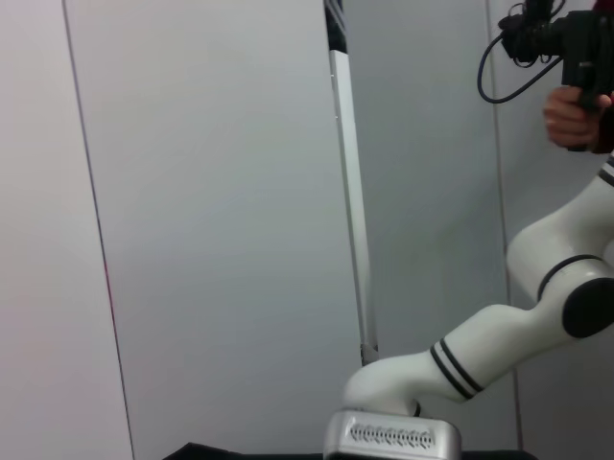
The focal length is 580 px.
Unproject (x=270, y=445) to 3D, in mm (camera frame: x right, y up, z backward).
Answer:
(-49, -341, -942)

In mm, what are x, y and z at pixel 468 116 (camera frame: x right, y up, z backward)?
(389, 272, -1364)

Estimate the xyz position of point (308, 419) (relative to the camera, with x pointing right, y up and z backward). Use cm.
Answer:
(1.2, -29.6, -93.0)

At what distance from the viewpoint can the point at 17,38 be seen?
786 millimetres

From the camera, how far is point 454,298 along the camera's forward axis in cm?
143.5

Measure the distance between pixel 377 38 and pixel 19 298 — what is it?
105.3cm

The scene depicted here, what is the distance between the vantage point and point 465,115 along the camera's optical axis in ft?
4.483

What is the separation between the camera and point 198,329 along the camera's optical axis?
93.4 centimetres

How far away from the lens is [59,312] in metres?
0.827

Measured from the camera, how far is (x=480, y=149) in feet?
4.456

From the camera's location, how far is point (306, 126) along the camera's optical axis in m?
0.882

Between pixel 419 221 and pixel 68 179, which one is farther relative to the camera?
pixel 419 221

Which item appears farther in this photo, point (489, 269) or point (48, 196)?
point (489, 269)

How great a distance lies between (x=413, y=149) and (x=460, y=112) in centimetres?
13.9

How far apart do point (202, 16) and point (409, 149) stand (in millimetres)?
712

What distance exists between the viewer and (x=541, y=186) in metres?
1.299

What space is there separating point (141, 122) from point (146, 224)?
6.25 inches

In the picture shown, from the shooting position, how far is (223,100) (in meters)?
0.887

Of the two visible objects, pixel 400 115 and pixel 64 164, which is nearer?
pixel 64 164

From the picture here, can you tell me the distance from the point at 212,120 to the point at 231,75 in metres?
0.073

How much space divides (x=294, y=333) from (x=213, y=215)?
22.5 cm
